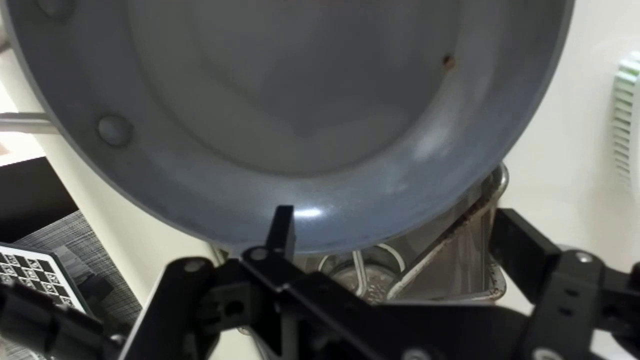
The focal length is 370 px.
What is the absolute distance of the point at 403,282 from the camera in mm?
262

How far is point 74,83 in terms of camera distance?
0.157 m

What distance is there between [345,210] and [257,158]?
5.8 centimetres

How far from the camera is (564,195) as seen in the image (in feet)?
0.876

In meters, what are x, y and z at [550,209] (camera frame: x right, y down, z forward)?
(0.170, 0.021, 0.273)

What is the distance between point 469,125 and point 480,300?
15.6 cm

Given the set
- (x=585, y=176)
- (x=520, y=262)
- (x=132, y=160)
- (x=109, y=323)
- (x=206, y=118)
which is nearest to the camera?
(x=520, y=262)

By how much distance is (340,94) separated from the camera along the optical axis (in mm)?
197

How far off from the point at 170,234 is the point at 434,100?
8.13 inches

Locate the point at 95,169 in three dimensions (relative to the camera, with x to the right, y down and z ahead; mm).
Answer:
(-100, -5, 161)

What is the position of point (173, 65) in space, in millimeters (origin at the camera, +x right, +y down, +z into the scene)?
(-74, -57, 182)

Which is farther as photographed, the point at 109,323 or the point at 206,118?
the point at 109,323

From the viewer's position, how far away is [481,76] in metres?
0.175

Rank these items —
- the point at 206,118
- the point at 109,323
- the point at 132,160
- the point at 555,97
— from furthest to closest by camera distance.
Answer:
the point at 109,323
the point at 555,97
the point at 206,118
the point at 132,160

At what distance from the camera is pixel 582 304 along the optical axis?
0.087 metres

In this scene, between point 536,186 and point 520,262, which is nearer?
point 520,262

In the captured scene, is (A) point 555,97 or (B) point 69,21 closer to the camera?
(B) point 69,21

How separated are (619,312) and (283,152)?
16.1cm

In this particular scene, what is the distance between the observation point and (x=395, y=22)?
7.04 inches

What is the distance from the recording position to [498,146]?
16.6 cm

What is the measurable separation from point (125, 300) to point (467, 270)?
1.580 feet

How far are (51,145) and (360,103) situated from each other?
0.645ft

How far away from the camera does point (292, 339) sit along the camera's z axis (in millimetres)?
98
